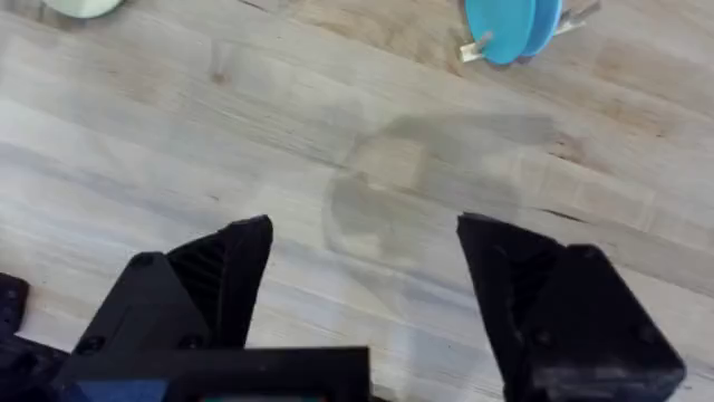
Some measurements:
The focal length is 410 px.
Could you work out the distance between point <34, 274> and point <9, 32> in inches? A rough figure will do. 11
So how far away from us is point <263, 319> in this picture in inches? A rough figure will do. 19
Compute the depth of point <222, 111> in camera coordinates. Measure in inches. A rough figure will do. 18
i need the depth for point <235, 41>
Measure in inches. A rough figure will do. 17
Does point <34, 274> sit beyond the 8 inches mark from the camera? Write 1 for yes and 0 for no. 1
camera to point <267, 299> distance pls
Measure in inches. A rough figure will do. 19
